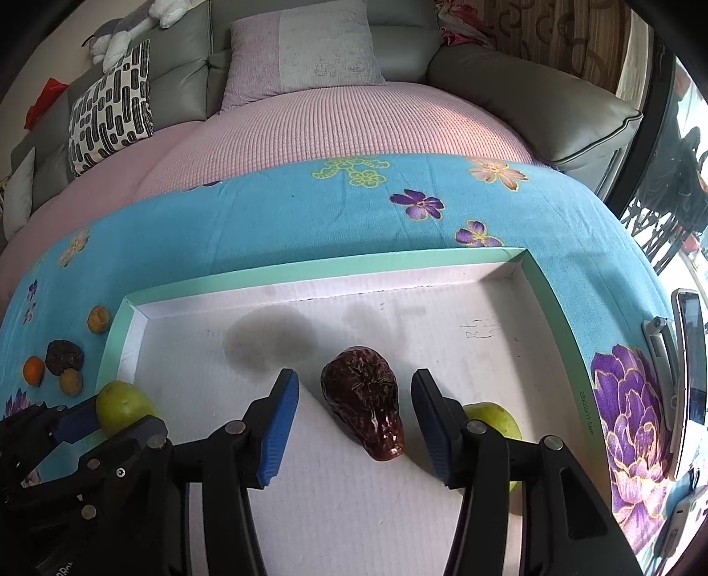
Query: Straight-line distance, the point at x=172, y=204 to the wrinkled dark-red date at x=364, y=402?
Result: about 30.9 centimeters
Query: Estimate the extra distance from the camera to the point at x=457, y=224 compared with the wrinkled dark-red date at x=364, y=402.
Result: about 10.6 centimeters
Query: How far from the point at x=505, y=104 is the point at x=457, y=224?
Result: about 42.1 centimeters
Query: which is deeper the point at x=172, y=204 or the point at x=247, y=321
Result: the point at x=172, y=204
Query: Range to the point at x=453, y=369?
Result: about 14.0 centimeters
